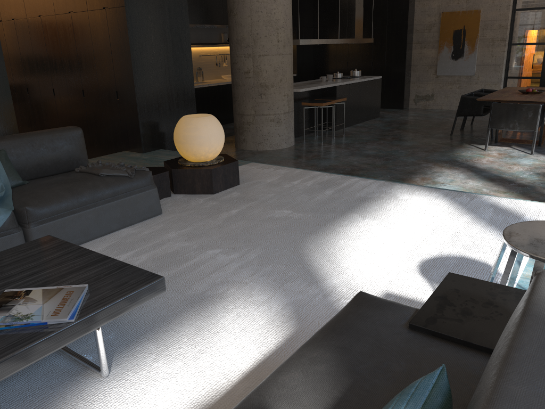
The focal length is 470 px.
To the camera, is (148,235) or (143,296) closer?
(143,296)

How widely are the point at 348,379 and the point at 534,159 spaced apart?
6.78 m

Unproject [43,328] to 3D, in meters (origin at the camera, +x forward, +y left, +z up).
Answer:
(1.63, 0.79, -0.43)

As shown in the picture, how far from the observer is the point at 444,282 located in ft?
5.59

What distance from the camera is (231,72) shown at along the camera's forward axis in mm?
8044

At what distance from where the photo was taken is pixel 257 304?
2345 mm

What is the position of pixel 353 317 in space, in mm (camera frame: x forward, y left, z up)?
(1533, -264, -366)

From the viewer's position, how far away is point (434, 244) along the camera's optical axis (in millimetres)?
2969

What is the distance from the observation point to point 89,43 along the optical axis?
5.98 metres

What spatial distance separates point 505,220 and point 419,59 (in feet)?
32.7

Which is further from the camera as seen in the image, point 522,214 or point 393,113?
point 393,113

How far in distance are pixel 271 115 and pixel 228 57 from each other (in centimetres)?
496

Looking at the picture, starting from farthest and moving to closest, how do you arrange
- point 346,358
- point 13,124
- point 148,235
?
point 13,124
point 148,235
point 346,358

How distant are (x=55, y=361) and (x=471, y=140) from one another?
791 centimetres

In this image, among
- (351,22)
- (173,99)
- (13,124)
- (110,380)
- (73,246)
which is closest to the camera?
(110,380)

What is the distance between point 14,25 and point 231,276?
20.7 ft

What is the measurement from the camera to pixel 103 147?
6.43 meters

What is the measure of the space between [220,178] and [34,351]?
2.74 meters

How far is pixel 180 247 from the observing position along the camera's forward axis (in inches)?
120

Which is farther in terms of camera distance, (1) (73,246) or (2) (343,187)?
(2) (343,187)

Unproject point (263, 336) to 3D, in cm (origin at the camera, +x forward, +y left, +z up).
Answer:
(209, 4, -58)

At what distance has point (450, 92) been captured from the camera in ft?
39.5

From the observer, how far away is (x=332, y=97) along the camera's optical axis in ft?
30.3
